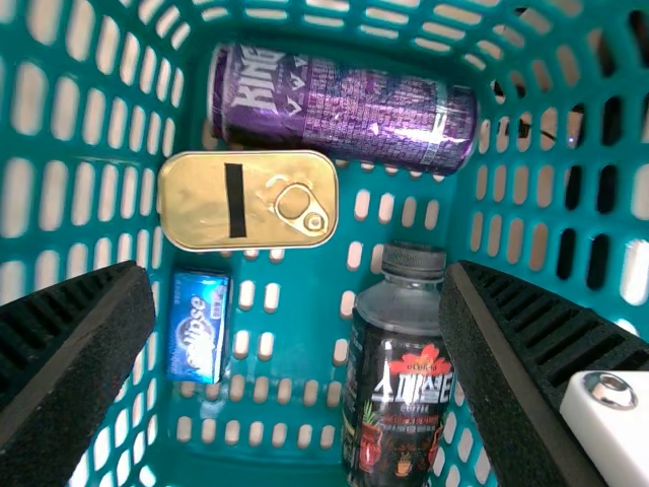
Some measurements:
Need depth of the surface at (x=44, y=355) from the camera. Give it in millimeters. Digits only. 76
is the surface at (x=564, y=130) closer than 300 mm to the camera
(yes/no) yes
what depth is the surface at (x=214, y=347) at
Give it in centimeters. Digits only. 26.4
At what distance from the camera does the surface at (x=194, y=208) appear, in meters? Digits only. 0.223
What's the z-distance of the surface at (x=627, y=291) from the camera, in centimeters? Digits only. 16.1
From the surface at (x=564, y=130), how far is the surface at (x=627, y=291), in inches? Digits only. 3.4
